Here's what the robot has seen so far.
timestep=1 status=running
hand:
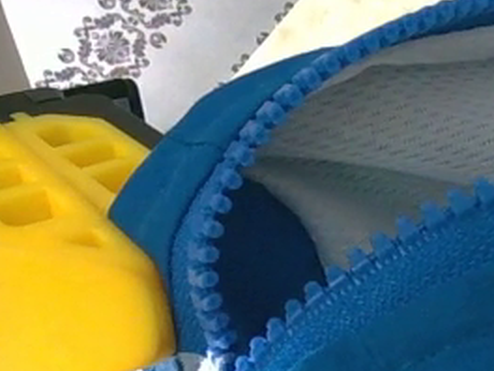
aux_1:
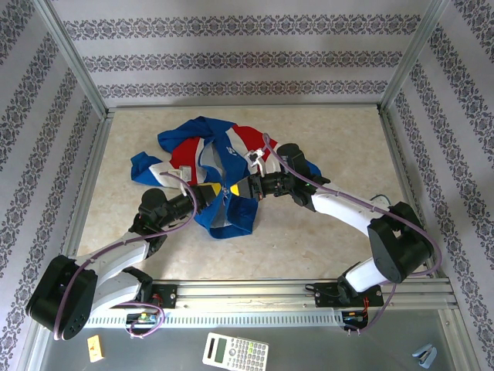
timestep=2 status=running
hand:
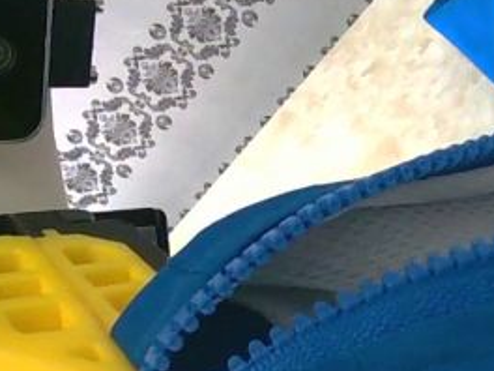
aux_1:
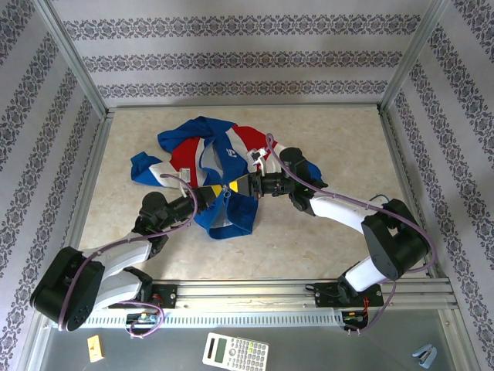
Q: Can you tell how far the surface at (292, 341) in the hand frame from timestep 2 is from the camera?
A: Its depth is about 9 cm.
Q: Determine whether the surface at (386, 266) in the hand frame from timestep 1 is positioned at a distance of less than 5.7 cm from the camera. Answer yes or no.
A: No
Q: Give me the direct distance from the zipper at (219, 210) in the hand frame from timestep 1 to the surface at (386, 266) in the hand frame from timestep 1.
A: I'd say 3 cm.
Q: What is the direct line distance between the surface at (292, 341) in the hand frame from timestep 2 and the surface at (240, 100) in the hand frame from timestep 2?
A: Approximately 62 cm.
